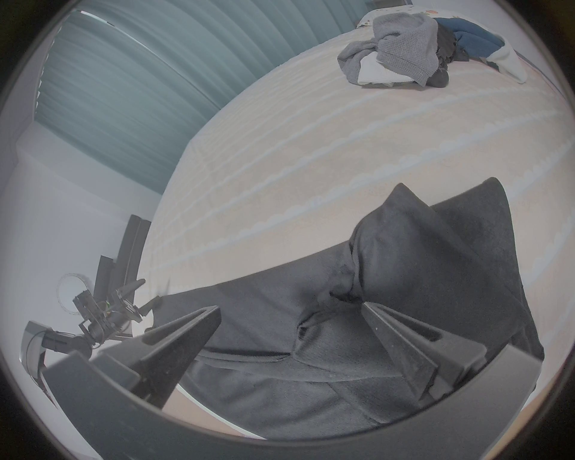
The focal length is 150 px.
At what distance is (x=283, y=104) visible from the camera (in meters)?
0.337

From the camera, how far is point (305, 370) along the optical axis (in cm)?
10.8

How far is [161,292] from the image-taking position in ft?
1.152

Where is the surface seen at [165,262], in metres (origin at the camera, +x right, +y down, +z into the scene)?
(-0.370, 0.098, 0.393)

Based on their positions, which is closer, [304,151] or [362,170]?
[362,170]

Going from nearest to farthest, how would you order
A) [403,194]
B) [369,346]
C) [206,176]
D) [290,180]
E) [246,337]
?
[369,346]
[403,194]
[246,337]
[290,180]
[206,176]

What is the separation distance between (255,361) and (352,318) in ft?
0.373

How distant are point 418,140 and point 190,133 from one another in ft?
6.081

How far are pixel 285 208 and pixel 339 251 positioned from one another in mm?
92

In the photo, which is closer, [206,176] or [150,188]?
[206,176]

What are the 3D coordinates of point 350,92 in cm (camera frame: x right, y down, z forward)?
(11.7, -25.5, 21.7)

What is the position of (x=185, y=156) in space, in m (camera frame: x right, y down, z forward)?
(-0.670, -0.480, 0.847)

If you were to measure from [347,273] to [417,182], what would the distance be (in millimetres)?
114

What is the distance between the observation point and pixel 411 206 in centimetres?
11.2

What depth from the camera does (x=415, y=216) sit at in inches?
4.26

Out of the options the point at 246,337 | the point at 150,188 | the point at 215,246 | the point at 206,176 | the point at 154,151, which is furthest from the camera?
the point at 150,188

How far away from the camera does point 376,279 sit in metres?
0.110

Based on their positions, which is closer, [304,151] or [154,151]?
[304,151]

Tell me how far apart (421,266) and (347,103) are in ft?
0.889

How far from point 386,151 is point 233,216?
0.242m

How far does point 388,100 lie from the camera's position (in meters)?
0.167

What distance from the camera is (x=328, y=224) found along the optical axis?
160 millimetres

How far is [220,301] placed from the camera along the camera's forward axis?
0.646 feet
